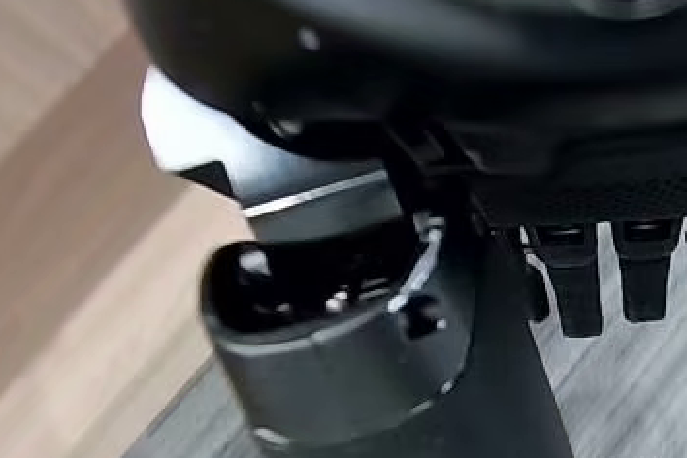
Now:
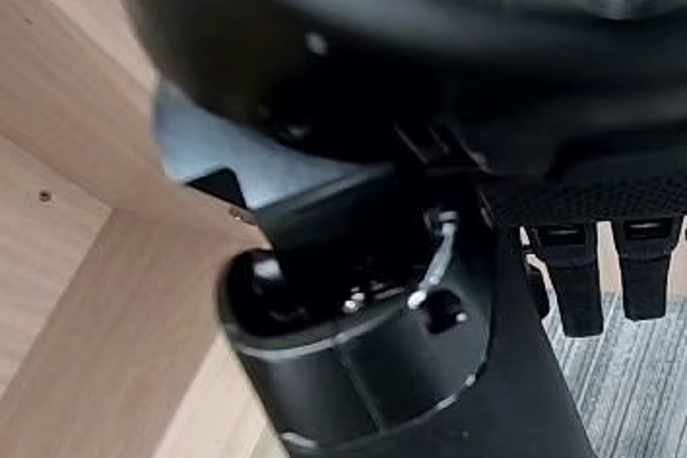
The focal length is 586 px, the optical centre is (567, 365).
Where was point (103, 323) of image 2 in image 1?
hidden
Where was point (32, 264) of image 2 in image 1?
out of view
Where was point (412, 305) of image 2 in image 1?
moved
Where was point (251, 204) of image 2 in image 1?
on the gripper
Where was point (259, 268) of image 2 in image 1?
on the gripper
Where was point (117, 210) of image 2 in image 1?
out of view
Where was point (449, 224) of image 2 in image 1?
on the gripper
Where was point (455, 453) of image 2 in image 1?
on the gripper
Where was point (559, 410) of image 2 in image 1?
on the gripper
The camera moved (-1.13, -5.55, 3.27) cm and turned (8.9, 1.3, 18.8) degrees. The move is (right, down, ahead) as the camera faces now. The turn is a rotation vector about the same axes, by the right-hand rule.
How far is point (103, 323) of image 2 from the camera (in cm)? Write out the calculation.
In image 1: hidden, so can't triangulate
Depth by eye ≈ 65.0 cm
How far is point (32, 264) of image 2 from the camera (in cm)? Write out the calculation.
In image 1: out of view, so can't triangulate
Depth by eye ≈ 63.3 cm
